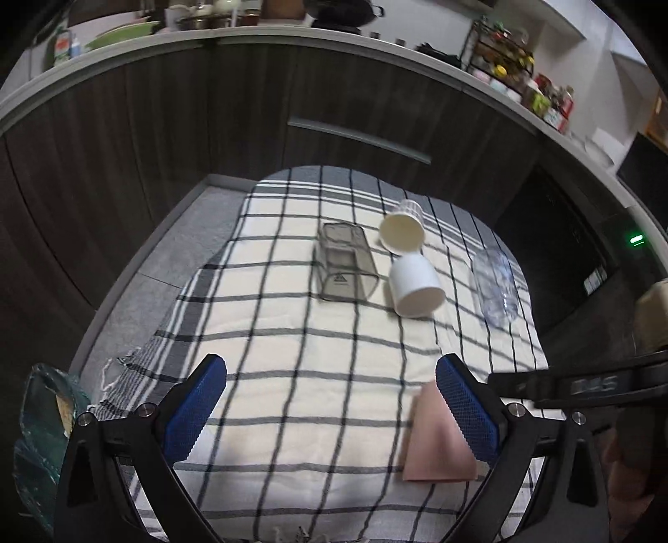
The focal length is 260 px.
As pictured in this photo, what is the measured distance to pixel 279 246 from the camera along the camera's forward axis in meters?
0.36

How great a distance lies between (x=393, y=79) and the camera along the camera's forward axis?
662 millimetres

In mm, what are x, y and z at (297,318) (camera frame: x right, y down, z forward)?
(-40, 41, 299)

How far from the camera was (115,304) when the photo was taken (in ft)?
2.21

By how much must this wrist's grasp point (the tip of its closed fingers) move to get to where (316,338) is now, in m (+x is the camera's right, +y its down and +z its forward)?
(-0.017, 0.028, 0.158)

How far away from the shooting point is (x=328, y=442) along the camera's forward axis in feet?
0.72

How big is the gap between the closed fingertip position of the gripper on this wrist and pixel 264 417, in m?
0.15

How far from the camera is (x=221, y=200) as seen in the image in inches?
43.79

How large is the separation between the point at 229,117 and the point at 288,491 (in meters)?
1.20

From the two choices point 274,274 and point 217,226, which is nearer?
point 274,274

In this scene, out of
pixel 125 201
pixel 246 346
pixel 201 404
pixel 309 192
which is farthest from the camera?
pixel 125 201

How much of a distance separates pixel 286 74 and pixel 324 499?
1.12 meters

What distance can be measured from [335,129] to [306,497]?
105.5cm

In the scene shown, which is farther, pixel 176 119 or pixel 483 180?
pixel 483 180

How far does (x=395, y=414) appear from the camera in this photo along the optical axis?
24.8cm

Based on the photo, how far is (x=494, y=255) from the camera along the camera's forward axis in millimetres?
359

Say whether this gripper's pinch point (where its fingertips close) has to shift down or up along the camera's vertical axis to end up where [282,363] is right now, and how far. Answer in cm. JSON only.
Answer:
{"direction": "down", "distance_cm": 5.0}

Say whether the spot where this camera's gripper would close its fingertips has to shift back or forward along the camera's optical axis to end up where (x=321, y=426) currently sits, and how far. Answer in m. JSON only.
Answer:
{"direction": "forward", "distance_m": 0.097}

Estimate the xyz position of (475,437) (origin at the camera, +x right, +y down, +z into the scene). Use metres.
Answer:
(0.050, 0.054, 0.067)

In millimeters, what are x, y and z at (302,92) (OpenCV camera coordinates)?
(-109, -715, 755)

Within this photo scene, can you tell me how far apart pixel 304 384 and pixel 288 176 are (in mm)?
401

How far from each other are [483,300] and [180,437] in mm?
412

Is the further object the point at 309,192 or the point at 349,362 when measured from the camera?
the point at 309,192

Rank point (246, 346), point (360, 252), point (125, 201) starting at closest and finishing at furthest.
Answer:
1. point (246, 346)
2. point (360, 252)
3. point (125, 201)

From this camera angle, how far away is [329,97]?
76.2cm

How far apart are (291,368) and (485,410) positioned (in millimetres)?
221

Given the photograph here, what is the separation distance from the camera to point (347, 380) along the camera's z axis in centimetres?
26.5
